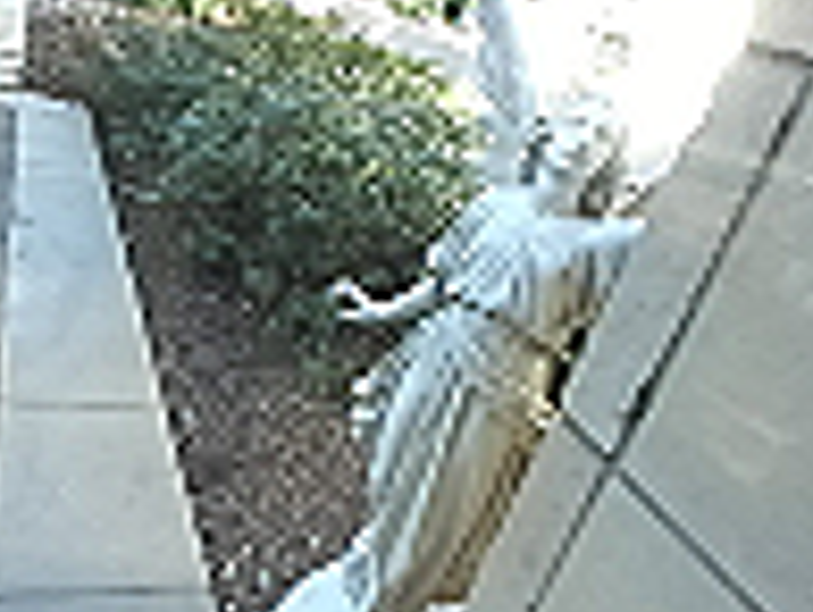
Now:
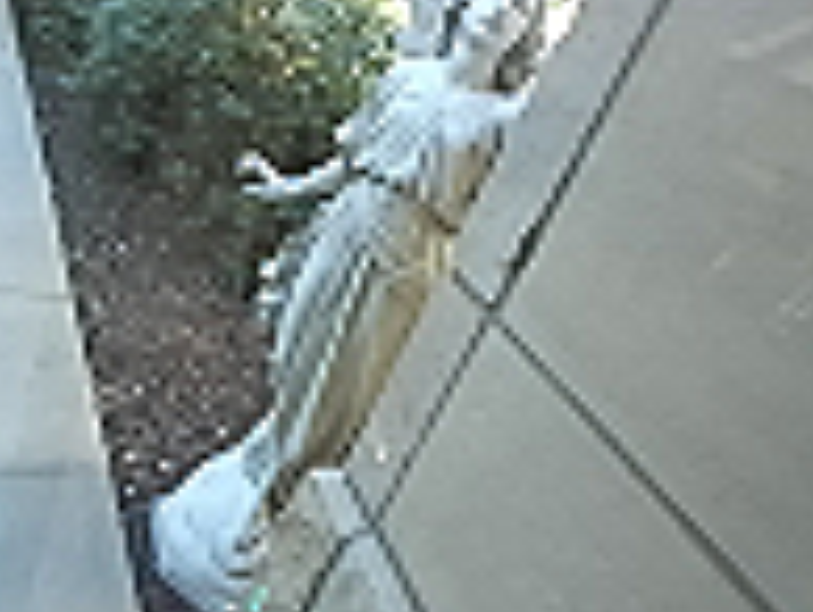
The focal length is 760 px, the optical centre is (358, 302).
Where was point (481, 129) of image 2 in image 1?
[573, 256]
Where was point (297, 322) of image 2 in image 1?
[397, 441]
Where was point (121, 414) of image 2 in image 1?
[217, 528]
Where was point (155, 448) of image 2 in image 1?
[250, 559]
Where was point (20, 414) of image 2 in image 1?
[123, 531]
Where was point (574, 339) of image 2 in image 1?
[703, 498]
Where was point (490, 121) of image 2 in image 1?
[581, 247]
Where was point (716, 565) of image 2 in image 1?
out of view
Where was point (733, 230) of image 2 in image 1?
out of view
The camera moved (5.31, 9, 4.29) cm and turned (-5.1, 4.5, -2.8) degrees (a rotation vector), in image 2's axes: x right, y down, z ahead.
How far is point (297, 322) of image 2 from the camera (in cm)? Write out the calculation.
Match in image 1: (397, 441)
Lens distortion: small
Without the rotation = (397, 441) rotated by (5.1, -4.5, 2.8) degrees = (332, 372)
Parallax in y = 372 - 322 = 50 px
Pixels from centre = 372 - 302 = 70 px
Depth = (focal length * move down - pixels from centre * move ahead) / parallax = (760 * 9 - 70 * 4.29) / 50 = (6840 - 300.3) / 50 = 6539.7 / 50 = 130.8 cm
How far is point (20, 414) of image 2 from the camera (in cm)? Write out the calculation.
Match in image 1: (123, 531)
Lens distortion: small
Without the rotation = (123, 531) rotated by (5.1, -4.5, 2.8) degrees = (52, 451)
Parallax in y = 451 - 414 = 37 px
Pixels from centre = 451 - 302 = 149 px
Depth = (focal length * move down - pixels from centre * move ahead) / parallax = (760 * 9 - 149 * 4.29) / 37 = (6840 - 639.21) / 37 = 6200.79 / 37 = 167.6 cm
